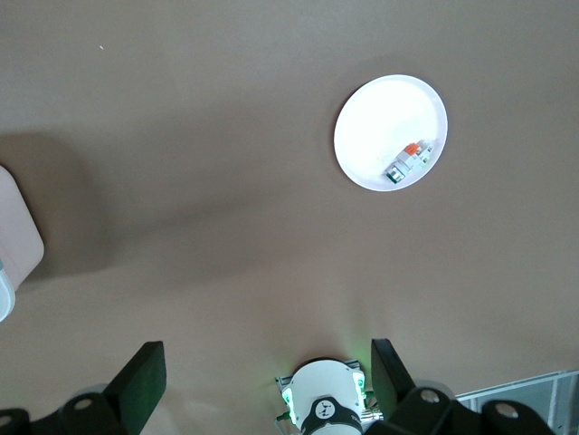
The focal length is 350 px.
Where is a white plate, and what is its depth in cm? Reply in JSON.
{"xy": [394, 111], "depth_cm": 55.7}
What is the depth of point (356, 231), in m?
0.641
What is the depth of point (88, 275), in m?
0.636
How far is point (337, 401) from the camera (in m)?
0.682
